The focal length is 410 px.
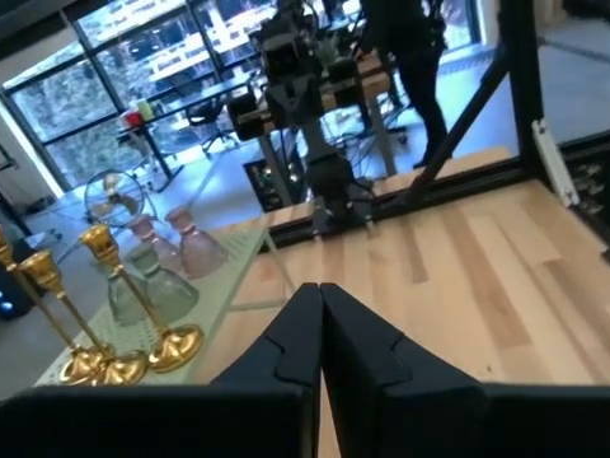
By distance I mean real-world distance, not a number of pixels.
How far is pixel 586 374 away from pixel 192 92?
494.0 cm

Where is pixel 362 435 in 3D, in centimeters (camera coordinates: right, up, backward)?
(1.0, -3.5, -6.9)

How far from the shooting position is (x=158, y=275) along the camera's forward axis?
50.5 cm

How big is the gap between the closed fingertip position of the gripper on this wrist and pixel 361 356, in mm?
42

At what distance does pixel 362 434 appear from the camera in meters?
0.069

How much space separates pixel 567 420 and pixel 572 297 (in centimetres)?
58.8

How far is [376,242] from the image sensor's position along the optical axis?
794mm

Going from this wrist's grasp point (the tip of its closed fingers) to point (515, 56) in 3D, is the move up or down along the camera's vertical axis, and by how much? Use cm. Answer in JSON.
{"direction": "up", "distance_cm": 29.6}

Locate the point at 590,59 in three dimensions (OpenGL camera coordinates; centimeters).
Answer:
(242.2, 144.4, -360.7)

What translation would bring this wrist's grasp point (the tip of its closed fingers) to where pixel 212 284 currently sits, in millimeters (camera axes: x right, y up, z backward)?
(-130, -55, -441)

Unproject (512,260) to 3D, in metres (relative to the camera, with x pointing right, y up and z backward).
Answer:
(0.308, -0.047, -0.626)

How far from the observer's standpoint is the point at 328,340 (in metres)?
0.088

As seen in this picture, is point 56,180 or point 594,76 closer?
point 594,76

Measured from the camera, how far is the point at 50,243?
428.7 centimetres

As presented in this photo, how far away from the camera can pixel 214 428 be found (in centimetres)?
3.5

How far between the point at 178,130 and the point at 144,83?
26.47 inches

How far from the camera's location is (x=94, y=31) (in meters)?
4.560

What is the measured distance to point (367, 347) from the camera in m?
0.070

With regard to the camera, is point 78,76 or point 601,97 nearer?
point 601,97

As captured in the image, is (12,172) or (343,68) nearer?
(343,68)

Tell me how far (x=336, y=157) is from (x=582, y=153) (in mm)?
442

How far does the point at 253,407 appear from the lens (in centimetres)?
3.4

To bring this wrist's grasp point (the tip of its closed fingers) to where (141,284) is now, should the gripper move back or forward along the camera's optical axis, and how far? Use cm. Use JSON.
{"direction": "forward", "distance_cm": 38.4}

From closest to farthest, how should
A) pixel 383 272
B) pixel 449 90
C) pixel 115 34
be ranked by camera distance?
pixel 383 272 < pixel 449 90 < pixel 115 34

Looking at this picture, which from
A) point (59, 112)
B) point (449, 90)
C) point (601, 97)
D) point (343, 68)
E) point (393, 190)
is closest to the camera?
point (343, 68)

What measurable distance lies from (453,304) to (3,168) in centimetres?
558.4

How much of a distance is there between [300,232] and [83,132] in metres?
5.107
